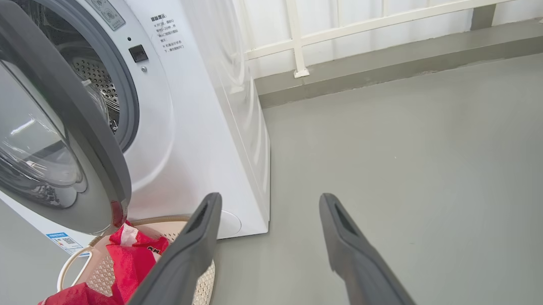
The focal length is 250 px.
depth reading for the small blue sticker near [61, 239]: 64 centimetres
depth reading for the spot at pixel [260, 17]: 129 centimetres
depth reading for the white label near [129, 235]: 56 centimetres
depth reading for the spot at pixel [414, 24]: 139 centimetres
